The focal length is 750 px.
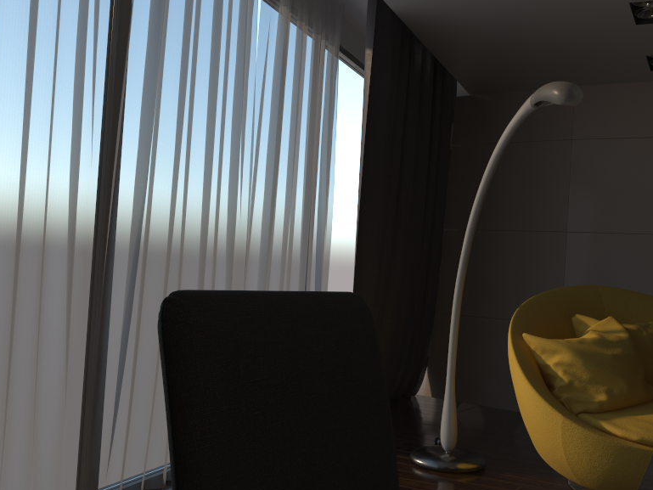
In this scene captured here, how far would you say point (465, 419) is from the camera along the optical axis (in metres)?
5.21

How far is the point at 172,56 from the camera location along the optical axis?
3235 mm

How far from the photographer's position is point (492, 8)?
13.5 feet

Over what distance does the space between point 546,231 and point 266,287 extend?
8.51 ft

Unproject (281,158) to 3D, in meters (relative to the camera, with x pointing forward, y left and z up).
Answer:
(4.23, 0.25, 0.49)

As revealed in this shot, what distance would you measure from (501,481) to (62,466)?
2.08 metres

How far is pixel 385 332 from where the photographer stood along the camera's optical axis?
5074mm

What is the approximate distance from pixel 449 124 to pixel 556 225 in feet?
3.78

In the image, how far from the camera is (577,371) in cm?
342

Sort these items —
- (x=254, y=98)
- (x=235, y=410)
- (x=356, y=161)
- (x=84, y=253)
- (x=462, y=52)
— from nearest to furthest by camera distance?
(x=235, y=410) < (x=84, y=253) < (x=254, y=98) < (x=462, y=52) < (x=356, y=161)

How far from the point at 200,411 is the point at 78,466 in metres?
2.45

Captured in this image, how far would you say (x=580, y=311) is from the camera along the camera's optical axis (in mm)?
4019

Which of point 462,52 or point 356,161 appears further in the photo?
point 356,161

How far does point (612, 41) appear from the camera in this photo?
4484 millimetres

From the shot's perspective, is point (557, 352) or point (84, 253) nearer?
point (84, 253)

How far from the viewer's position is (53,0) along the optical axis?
2587 millimetres

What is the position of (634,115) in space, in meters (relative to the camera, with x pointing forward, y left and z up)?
(5.31, -2.24, 0.94)

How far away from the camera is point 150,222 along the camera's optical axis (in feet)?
10.5

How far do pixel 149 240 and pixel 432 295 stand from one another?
3.11 m

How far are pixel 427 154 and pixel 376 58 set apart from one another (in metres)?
1.06

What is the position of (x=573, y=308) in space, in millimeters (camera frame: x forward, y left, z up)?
(4006, -1352, -348)

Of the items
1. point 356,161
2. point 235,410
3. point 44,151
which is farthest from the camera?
point 356,161

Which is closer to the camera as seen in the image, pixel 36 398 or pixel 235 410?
pixel 235 410
